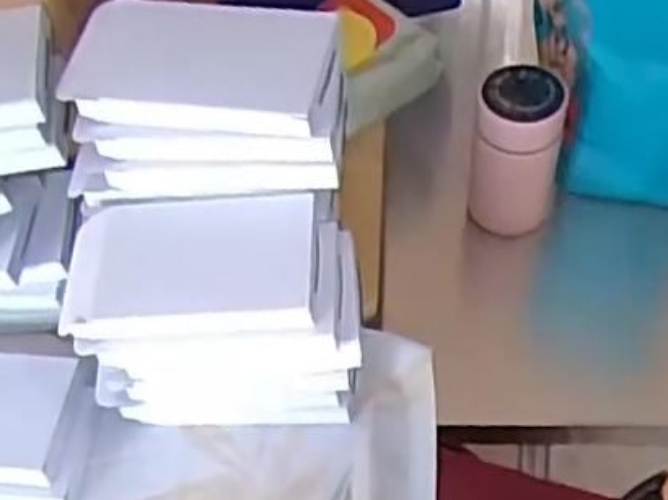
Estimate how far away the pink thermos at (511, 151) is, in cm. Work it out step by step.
Edges: (528, 63), (500, 237)
Actual size across the line of sight: about 13.5 cm
Size in pixels = sqrt((528 - 500)^2 + (237 - 63)^2) = 176 px
Focal length: about 980 px
Depth = focal length * actual size / size in pixels = 980 * 13.5 / 176 = 75.2 cm
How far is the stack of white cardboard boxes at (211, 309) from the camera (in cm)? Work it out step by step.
Edges: (61, 311), (360, 309)
Actual size across the line of sight: about 18.8 cm
Size in pixels = sqrt((360 - 61)^2 + (311 - 309)^2) = 299 px
Depth = focal length * actual size / size in pixels = 980 * 18.8 / 299 = 61.6 cm
